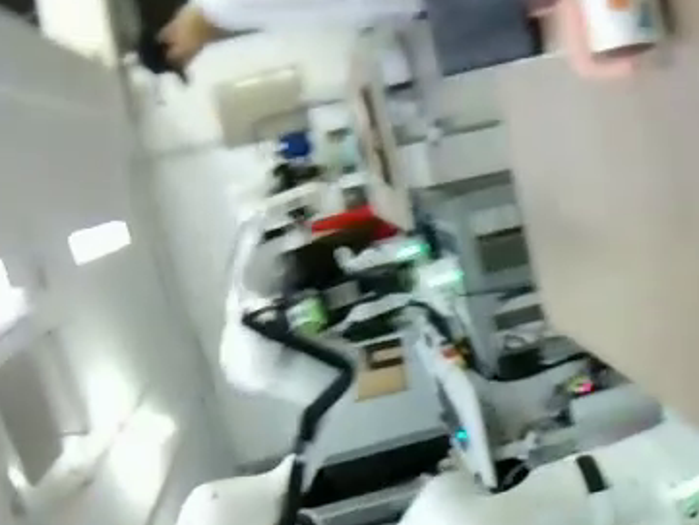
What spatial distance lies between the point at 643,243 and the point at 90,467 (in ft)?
10.84

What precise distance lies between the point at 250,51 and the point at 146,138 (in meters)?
1.19

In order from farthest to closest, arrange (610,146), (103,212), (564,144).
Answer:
(103,212), (564,144), (610,146)

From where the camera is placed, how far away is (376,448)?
6.02m

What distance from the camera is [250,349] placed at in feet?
2.54

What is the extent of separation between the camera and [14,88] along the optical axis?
3658mm

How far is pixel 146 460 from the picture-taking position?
4.12 m

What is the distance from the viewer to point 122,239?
16.738 ft

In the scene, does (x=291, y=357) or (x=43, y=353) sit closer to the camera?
(x=291, y=357)

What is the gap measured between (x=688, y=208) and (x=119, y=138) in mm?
5662

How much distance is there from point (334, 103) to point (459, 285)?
4.24 m

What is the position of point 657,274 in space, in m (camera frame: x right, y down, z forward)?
(0.265, 0.006, 0.572)

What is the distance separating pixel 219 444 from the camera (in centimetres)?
609.0

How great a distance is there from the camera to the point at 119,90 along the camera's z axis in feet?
19.53

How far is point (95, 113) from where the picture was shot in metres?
5.12

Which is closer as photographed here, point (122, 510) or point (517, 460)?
point (517, 460)

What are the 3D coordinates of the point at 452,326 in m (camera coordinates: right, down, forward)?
(0.367, 0.228, 2.517)

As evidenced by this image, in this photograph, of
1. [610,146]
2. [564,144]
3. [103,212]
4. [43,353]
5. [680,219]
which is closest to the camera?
[680,219]

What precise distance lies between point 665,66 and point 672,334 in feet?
0.77

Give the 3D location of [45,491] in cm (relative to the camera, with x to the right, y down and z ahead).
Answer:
(-135.2, 94.0, 277.9)

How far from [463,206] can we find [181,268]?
173.17 inches

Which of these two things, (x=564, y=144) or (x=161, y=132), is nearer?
(x=564, y=144)

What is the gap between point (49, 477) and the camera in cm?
284.9
